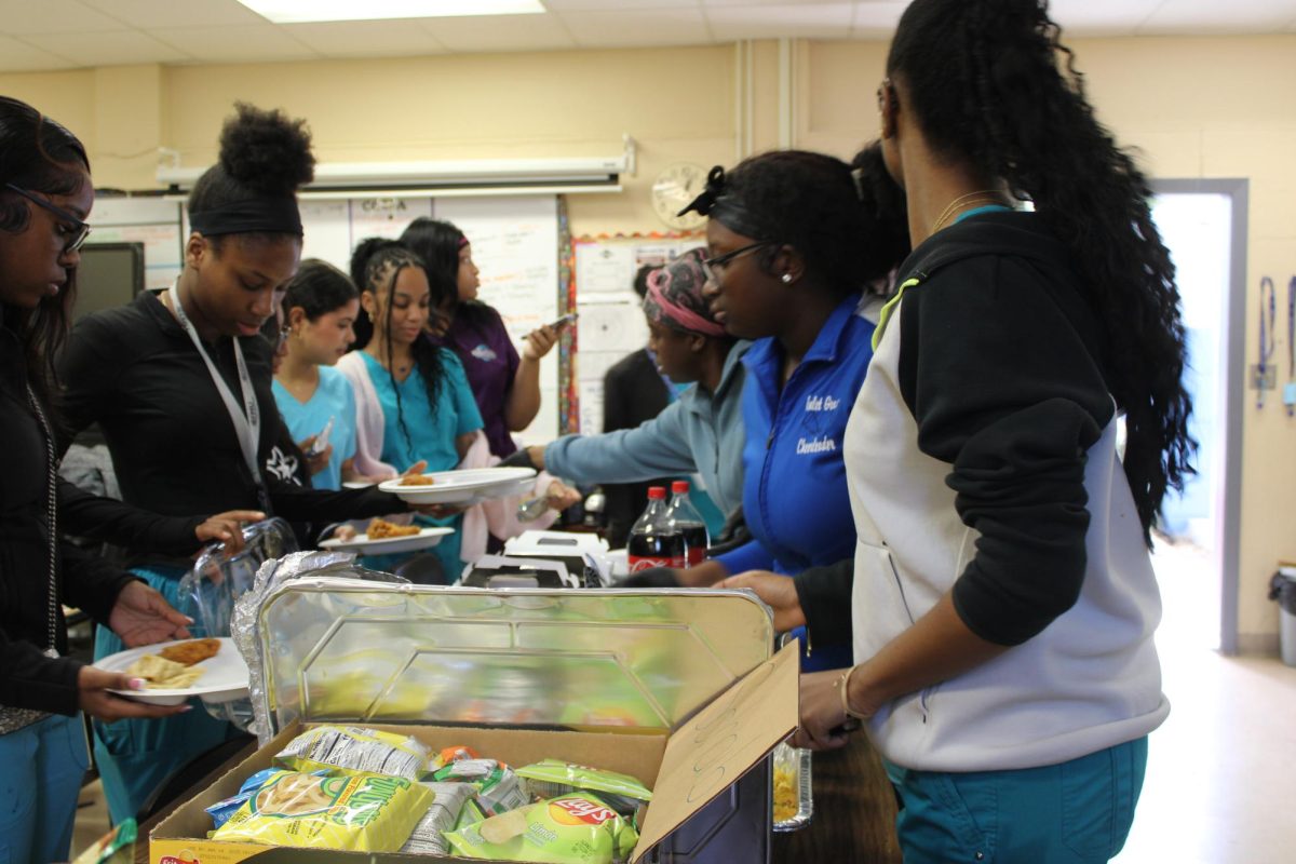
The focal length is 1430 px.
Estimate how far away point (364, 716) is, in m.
1.479
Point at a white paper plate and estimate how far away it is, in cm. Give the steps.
Position in the image: (464, 486)
Edges: (380, 488), (534, 478)
Size in the image = √((534 - 380)² + (488 - 478)²) = 154 px
True size ≈ 26.7 cm
Distance from the camera = focal length · true size / size in the image = 1430 · 26.7 / 154 = 247.9 cm
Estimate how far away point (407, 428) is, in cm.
315.2
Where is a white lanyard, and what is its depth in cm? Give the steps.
Position in the image: (235, 415)
Edges: (176, 283), (267, 502)
Size in the image = √((267 - 176)² + (502 - 283)²) = 237 px
True size ≈ 36.6 cm
Distance from the camera = focal length · true size / size in the image = 1430 · 36.6 / 237 = 220.8 cm
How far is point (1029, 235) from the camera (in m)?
1.370
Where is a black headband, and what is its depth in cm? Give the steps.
Position in the image: (248, 218)
Edges: (189, 221), (300, 214)
Size in the image = √((300 - 189)² + (221 - 214)²) = 111 px
True size ≈ 16.9 cm
Distance from the camera = focal length · true size / size in the image = 1430 · 16.9 / 111 = 217.7 cm
